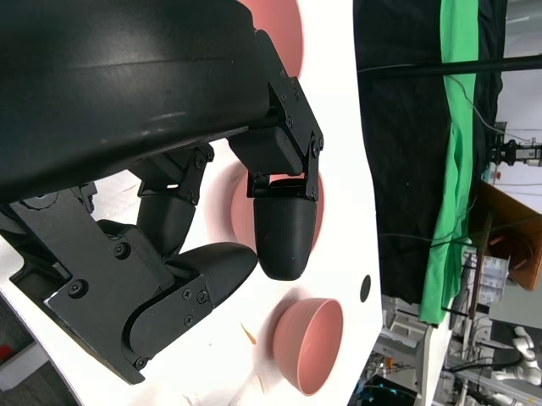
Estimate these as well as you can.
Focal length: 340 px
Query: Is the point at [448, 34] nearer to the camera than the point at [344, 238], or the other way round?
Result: the point at [344, 238]
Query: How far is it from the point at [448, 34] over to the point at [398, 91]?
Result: 0.151 metres
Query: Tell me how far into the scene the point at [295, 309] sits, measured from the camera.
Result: 0.426 metres
